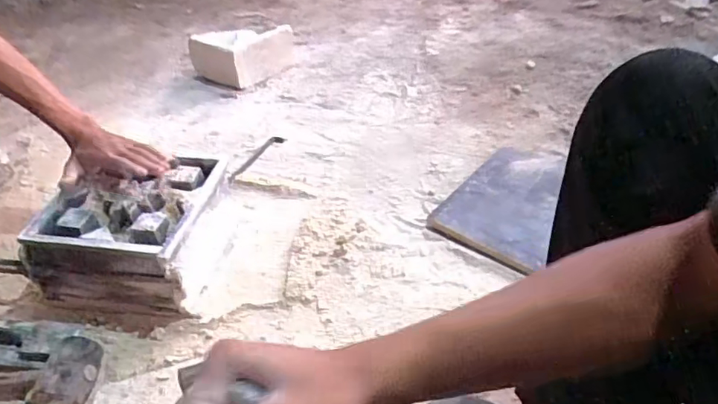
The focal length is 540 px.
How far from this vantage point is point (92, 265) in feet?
2.45

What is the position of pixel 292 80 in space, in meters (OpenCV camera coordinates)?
(-0.155, -0.283, 1.295)

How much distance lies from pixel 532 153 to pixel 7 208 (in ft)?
3.13

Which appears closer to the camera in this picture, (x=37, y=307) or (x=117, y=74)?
(x=37, y=307)

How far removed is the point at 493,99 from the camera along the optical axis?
120.3 centimetres

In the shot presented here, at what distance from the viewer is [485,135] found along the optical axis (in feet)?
3.56

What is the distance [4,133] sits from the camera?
118.9 cm

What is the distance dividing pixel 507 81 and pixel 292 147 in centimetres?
53.6

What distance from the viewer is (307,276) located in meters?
0.83

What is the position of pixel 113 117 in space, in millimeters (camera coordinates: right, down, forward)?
(-506, -174, 1154)

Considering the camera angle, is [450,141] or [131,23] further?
[131,23]

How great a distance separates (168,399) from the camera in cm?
68.1

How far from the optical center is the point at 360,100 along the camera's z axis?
4.035ft

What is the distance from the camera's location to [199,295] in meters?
0.79

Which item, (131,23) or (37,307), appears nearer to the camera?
(37,307)

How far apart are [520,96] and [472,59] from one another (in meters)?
0.20

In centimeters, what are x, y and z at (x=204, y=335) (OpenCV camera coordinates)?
(-21.5, 18.8, 75.7)

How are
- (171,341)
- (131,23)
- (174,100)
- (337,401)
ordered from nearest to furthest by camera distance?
(337,401), (171,341), (174,100), (131,23)

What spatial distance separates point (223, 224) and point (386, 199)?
0.28 meters

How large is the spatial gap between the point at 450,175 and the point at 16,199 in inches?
30.96

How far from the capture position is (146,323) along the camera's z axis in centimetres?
76.7

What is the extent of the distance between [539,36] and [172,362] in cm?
120.6

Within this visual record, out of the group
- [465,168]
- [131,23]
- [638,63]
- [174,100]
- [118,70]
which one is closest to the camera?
[638,63]
